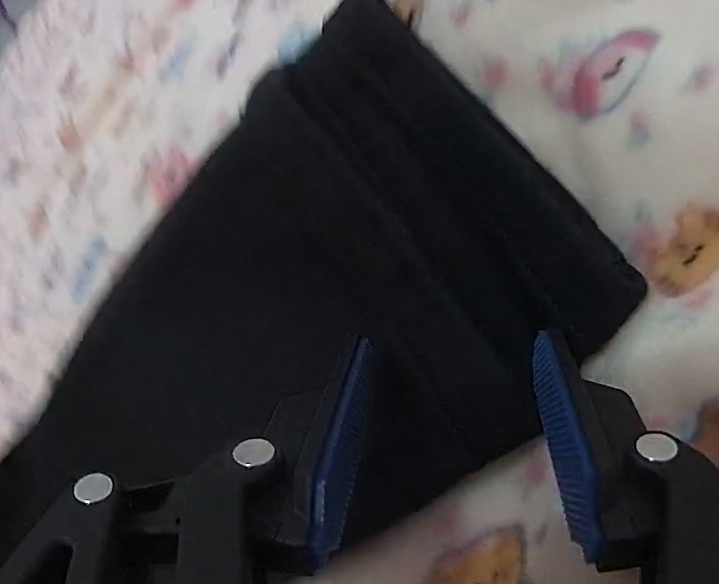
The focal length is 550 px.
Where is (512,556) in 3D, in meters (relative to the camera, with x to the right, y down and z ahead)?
(0.029, 0.057, 0.103)

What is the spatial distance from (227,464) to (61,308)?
0.910ft

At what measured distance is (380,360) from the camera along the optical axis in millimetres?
137

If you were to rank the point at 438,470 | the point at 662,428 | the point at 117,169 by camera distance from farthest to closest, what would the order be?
the point at 117,169, the point at 438,470, the point at 662,428

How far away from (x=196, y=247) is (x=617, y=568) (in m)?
0.170

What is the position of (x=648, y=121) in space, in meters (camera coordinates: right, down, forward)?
(0.059, -0.034, 0.098)

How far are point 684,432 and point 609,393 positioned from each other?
1.7 cm

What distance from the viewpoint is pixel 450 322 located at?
127mm

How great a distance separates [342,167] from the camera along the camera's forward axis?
15.2cm

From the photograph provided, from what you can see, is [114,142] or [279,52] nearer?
[279,52]

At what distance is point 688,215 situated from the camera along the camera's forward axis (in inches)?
3.57

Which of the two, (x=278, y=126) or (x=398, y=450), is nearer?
(x=398, y=450)

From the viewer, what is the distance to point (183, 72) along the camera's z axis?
262mm

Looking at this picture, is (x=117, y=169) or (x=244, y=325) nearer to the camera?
(x=244, y=325)

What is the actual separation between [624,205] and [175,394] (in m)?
0.157

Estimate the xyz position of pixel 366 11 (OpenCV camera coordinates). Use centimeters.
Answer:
(0.0, -8.9, 16.0)

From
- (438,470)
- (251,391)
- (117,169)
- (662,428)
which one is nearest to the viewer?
(662,428)

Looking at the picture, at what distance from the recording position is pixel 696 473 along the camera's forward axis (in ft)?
0.211

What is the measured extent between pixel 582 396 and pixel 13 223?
0.545m

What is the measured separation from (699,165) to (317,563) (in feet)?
0.316

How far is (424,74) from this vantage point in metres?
0.141

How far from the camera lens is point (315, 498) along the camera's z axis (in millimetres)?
77

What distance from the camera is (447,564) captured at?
112mm
